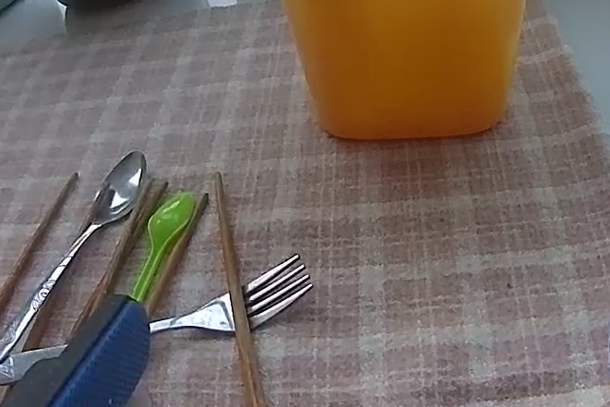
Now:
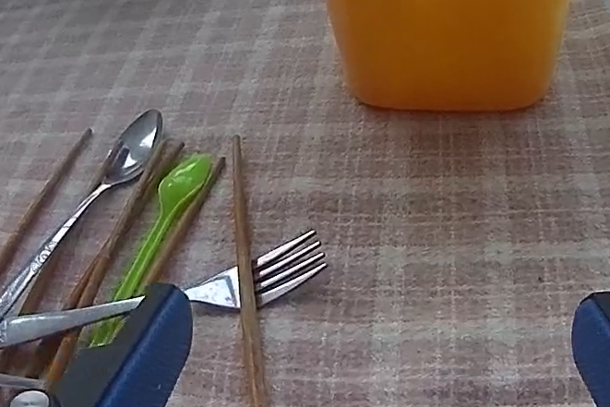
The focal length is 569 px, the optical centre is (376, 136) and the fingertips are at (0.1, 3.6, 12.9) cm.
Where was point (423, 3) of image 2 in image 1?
[385, 42]
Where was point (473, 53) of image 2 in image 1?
[434, 85]
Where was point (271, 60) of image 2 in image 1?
[244, 100]
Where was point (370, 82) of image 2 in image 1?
[340, 117]
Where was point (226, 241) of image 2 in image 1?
[215, 271]
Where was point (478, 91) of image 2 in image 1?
[440, 120]
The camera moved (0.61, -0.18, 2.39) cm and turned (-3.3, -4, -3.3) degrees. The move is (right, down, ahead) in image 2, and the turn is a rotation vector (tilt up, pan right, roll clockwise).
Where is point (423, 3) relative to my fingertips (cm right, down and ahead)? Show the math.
Same point in image 1: (385, 42)
Lens distortion: too large to triangulate
Estimated depth ≈ 25.3 cm
Right of the camera ≈ 2.1 cm
Down from the camera ≈ -6.1 cm
Offset = (right, down, depth) − fingertips = (2.1, -6.1, 25.3) − (0.1, 3.6, 12.9) = (2.0, -9.7, 12.4) cm
Between the fingers? no
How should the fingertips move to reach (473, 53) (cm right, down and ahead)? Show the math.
Same point in image 1: (434, 85)
Lens distortion: small
With the camera's turn undone = (434, 85) rotated by (3.3, 4, 3.3) degrees = (479, 56)
Parallax in x = 479 − 473 = 6 px, too small to triangulate
Estimated depth ≈ 27.7 cm
Right of the camera = (x − centre x) × depth ÷ focal length = (473 − 376) × 27.7 ÷ 569 = 4.7 cm
Down from the camera = (y − centre y) × depth ÷ focal length = (53 − 136) × 27.7 ÷ 569 = -4.0 cm
Offset = (right, down, depth) − fingertips = (4.7, -4.0, 27.7) − (0.1, 3.6, 12.9) = (4.6, -7.6, 14.8) cm
Between the fingers? no
